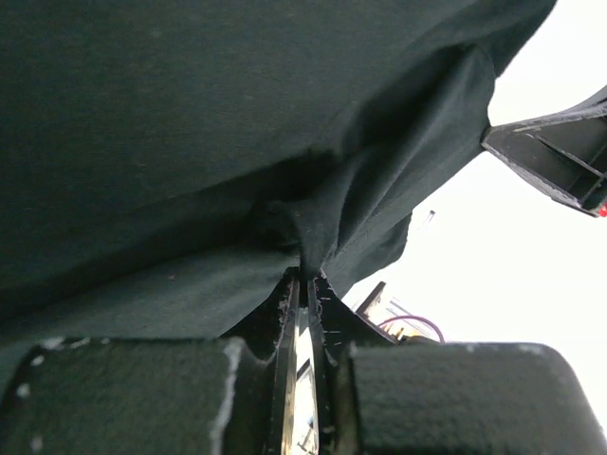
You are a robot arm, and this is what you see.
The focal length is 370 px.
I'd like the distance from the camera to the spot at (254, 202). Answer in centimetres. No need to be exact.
Depth: 15 centimetres.

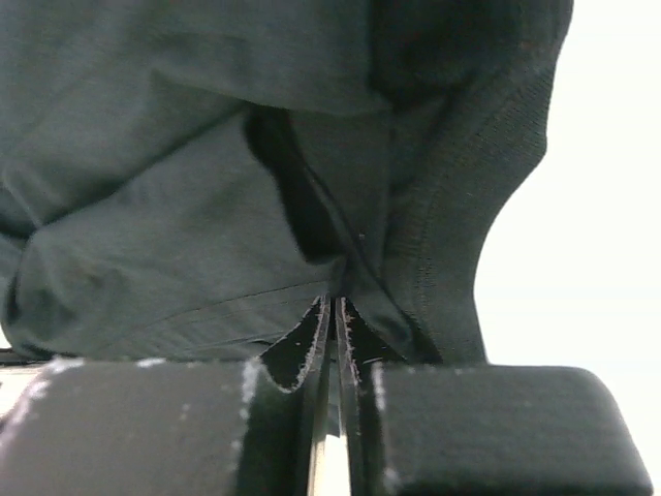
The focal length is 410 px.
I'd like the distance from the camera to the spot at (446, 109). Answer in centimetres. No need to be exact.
Depth: 11 centimetres.

